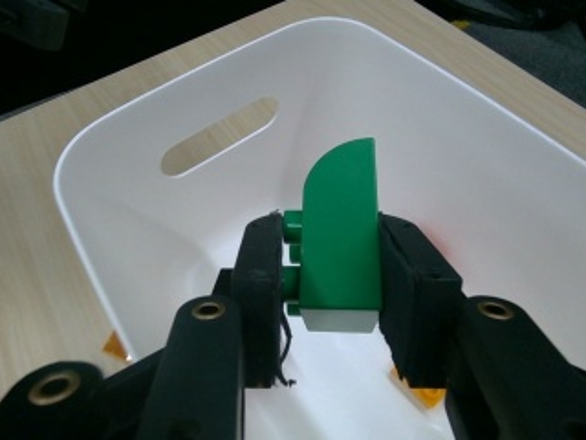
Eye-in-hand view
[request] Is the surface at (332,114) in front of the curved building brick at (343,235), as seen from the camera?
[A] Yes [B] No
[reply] [B]
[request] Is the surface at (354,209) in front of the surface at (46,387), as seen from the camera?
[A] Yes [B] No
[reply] [B]
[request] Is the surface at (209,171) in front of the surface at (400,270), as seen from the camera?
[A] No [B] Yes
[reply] [A]
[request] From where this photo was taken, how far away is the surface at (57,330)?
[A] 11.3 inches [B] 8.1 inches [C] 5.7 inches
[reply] [A]
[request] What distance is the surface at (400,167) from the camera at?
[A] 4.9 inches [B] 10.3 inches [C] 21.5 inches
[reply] [B]
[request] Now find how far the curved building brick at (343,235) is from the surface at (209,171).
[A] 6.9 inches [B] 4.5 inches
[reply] [A]
